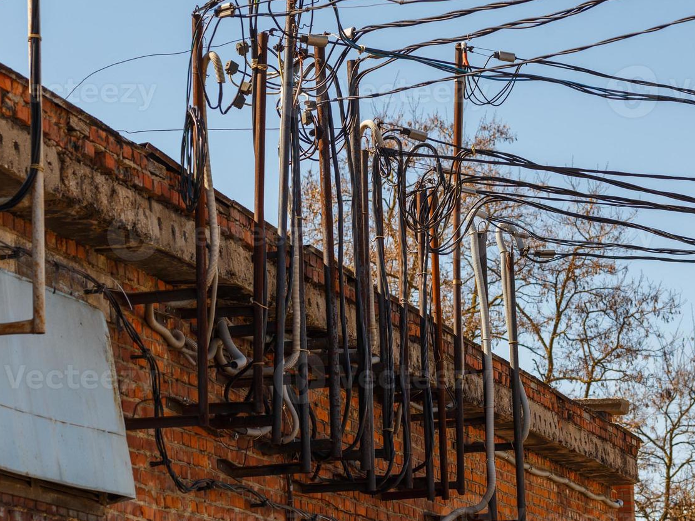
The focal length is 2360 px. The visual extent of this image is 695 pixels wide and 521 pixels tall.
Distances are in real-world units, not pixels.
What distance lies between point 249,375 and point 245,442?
625 mm

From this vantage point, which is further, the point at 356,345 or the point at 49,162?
the point at 356,345

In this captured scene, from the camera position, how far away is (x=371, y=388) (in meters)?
13.0

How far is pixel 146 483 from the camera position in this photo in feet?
36.2

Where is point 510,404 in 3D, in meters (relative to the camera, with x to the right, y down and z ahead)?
(1.28, 1.13, 18.52)

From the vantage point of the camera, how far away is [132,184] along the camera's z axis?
1098 cm

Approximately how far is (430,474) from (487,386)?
210 cm

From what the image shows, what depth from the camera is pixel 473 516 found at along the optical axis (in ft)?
60.5

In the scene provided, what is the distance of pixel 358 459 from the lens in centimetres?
1311

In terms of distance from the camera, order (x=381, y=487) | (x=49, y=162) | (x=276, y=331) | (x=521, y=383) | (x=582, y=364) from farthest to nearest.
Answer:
1. (x=582, y=364)
2. (x=521, y=383)
3. (x=381, y=487)
4. (x=276, y=331)
5. (x=49, y=162)

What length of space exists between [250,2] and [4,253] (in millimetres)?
3189

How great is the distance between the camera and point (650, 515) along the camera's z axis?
1666 inches

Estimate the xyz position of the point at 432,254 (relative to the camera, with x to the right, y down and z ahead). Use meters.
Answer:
(0.59, -0.04, 16.34)

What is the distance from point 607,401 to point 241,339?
11605 millimetres

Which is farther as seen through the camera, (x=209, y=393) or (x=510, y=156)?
(x=510, y=156)

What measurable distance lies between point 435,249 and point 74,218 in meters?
6.12

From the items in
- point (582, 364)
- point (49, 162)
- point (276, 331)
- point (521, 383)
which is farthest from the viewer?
point (582, 364)

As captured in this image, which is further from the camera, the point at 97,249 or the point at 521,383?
the point at 521,383

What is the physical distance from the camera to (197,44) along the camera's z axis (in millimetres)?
11918

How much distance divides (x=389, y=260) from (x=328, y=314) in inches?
939

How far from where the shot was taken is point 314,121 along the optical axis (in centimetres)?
1369

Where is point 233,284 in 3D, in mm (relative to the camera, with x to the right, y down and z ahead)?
(-598, 127, 12304)

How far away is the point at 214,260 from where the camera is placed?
11132 millimetres
